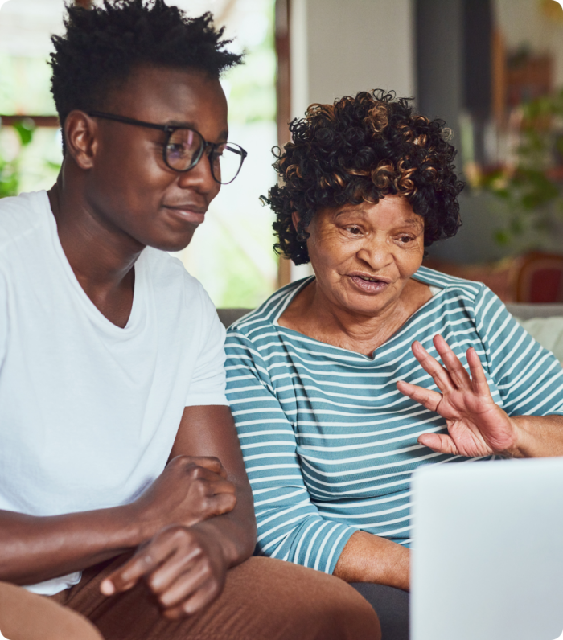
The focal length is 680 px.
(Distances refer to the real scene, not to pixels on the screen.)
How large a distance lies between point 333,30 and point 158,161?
3.22 m

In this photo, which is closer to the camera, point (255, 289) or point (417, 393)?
point (417, 393)

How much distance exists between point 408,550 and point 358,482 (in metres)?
0.15

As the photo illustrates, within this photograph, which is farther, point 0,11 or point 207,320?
point 0,11

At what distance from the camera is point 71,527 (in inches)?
34.5

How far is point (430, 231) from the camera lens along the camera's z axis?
4.44 ft

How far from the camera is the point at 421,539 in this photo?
62 centimetres

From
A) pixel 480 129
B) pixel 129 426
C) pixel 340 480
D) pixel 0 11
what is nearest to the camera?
pixel 129 426

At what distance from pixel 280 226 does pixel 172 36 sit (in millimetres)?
551

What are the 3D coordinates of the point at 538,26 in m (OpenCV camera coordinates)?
(1.55, -1.77, 4.10)

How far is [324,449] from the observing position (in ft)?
4.12

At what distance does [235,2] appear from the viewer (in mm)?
3961

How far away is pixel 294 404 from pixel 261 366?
0.32ft

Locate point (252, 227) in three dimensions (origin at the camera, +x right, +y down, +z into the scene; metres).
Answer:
(-0.17, -0.56, 4.10)

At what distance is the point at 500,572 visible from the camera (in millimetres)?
654

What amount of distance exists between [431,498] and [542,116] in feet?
13.0

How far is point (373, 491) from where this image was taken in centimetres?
126

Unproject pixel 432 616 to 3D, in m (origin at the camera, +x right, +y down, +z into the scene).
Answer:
(0.14, 0.28, 0.63)

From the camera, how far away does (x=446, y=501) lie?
0.62 m

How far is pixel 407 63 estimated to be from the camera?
156 inches

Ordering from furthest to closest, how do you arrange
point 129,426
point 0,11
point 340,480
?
point 0,11, point 340,480, point 129,426

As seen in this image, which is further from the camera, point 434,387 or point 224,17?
point 224,17

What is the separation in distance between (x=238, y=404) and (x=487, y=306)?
0.52m
